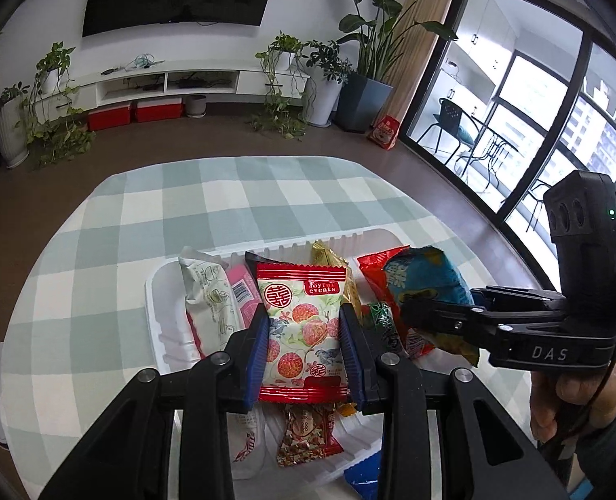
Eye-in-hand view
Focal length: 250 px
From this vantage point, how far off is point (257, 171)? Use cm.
Roughly 35.8 cm.
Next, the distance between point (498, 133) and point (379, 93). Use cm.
Approximately 215.7 cm.
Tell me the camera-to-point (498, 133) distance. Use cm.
Around 244.6 cm.
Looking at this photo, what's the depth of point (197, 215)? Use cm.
The camera is 27.8 cm from point (197, 215).
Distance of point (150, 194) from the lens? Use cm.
27.5 cm.
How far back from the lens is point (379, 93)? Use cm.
It's about 180.5 cm away.
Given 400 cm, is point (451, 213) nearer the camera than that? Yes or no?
yes
